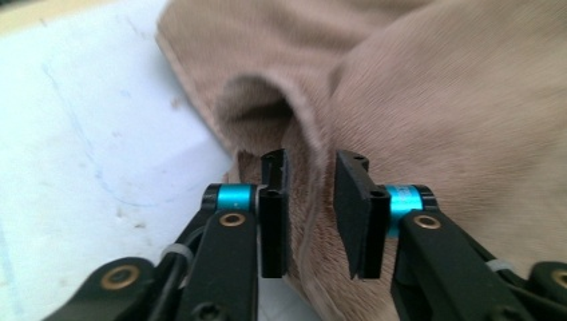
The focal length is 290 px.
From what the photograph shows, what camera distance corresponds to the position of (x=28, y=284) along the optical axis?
138mm

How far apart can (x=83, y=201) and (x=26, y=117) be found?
83 millimetres

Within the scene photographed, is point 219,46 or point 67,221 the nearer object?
point 67,221

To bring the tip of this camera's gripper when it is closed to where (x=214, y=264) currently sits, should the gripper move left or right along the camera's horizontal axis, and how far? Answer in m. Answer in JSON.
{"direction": "left", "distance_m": 0.023}

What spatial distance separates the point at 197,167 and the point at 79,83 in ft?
0.383

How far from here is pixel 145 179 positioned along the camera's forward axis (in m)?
0.168

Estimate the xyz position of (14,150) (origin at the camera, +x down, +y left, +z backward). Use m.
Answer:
(-0.006, 0.165, -0.177)

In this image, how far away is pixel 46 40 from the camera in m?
0.228

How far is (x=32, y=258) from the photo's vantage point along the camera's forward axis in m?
0.144

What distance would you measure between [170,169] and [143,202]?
24mm

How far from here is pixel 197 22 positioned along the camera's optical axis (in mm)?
202

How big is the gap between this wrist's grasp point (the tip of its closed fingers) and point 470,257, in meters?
0.063

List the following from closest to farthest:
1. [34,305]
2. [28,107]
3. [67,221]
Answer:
[34,305]
[67,221]
[28,107]

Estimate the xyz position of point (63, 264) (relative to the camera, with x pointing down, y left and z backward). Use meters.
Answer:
(0.052, 0.110, -0.143)

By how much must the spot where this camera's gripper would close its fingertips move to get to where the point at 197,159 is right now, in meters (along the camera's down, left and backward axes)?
(-0.008, 0.062, -0.062)

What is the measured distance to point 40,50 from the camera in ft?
0.731

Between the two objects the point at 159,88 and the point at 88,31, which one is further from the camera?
the point at 88,31

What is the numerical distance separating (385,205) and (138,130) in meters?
0.166

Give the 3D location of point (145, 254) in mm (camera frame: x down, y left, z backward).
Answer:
(48, 70, -146)

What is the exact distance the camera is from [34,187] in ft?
0.537

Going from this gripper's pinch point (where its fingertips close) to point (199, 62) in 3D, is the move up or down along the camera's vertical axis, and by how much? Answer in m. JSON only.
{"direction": "up", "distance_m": 0.076}

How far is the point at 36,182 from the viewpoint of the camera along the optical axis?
16.6cm

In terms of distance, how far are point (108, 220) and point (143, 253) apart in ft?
0.094

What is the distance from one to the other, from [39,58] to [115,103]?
0.274 feet

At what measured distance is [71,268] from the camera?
5.61 inches

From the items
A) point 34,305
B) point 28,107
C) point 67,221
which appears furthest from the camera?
point 28,107

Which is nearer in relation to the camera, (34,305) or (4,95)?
(34,305)
